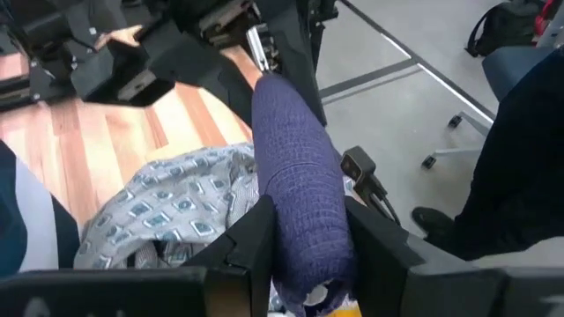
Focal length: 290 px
Input: The spot at (404, 236) is how far from the camera (cm)?
Output: 7
Input: Estimate the camera's range to the spot at (337, 226). Use cm.
Output: 9
Input: Distance to the spot at (13, 82) exceeds distance to the spot at (94, 181) by how much (cm)?
Output: 12
